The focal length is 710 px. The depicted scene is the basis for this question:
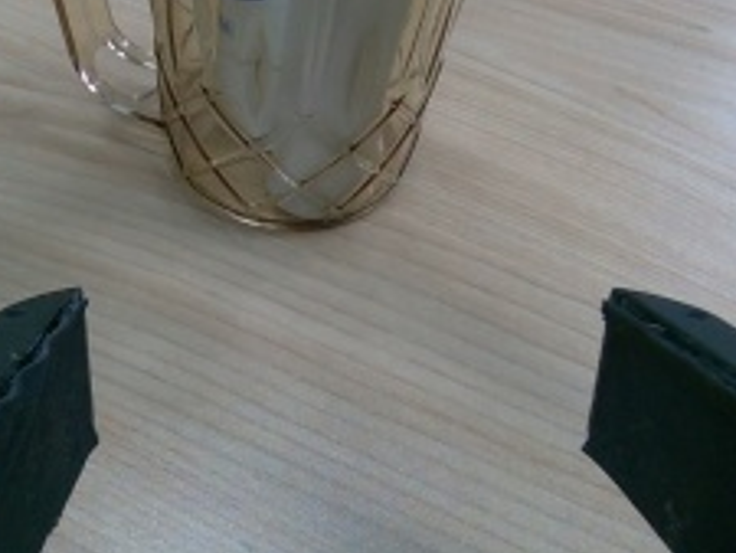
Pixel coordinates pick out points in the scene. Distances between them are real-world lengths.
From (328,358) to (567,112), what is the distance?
0.413 feet

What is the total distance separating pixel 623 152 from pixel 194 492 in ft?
0.55

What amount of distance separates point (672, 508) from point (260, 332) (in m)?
0.10

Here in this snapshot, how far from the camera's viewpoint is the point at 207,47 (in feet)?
0.49

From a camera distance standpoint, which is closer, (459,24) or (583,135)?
(583,135)

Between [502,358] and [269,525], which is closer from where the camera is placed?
[269,525]

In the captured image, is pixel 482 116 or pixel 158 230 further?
pixel 482 116

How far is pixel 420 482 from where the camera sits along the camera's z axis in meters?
0.15

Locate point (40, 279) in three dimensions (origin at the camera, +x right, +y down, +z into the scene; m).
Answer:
(-0.081, 0.001, 0.167)

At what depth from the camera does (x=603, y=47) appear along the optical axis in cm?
26.7

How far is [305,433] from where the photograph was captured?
154 millimetres

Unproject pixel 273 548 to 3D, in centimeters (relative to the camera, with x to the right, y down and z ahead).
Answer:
(-1.9, 5.3, 13.8)

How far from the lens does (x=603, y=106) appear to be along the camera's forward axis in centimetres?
24.5

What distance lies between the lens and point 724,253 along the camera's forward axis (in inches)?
8.26

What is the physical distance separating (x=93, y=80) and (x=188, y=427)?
117 mm

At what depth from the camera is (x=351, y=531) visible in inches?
5.63

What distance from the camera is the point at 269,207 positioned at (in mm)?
176

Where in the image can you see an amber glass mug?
[309,103]
